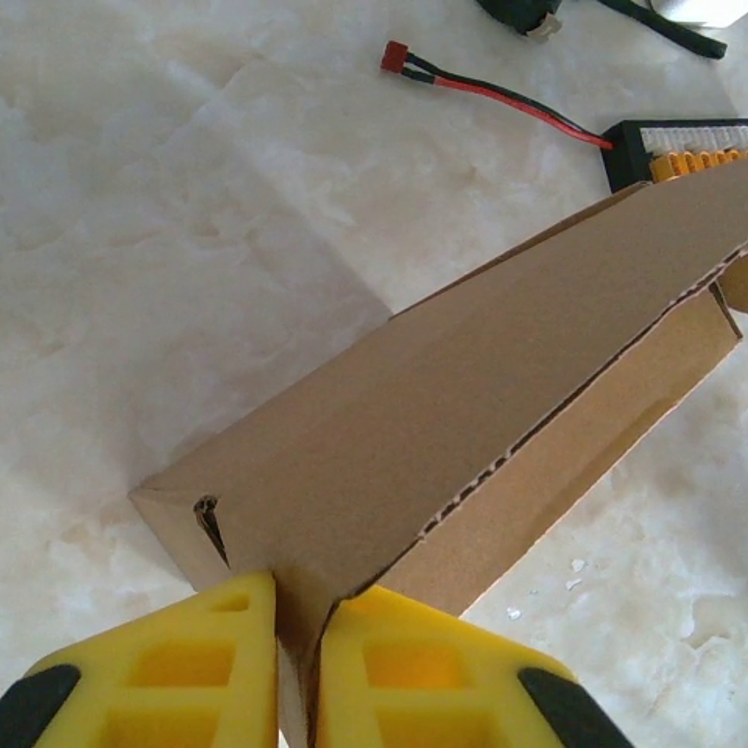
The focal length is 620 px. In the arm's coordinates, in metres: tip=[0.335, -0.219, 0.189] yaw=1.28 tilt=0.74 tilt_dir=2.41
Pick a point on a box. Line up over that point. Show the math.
Box: pixel (413, 466)
Going straight down, the gripper lands at: (144, 540)
Gap right in the image ≈ 0.012 m
Gap up in the image ≈ 0.020 m
Image right, in the arm's axes = (cos(yaw), sin(yaw)) = (cos(1.28), sin(1.28)) = (0.287, 0.958)
Image up, in the arm's axes = (-sin(yaw), cos(yaw)) = (-0.958, 0.287)
Move = gap right × image right + gap up × image up = 0.012 × (0.287, 0.958) + 0.020 × (-0.958, 0.287) = (-0.016, 0.017) m
Target = tip + move = (0.335, -0.219) + (-0.016, 0.017) = (0.319, -0.202) m
Distance to move = √((-0.016)² + 0.017²) = 0.023 m
Lined up before moving (within 0.02 m)? 0.023 ≥ 0.02, so no
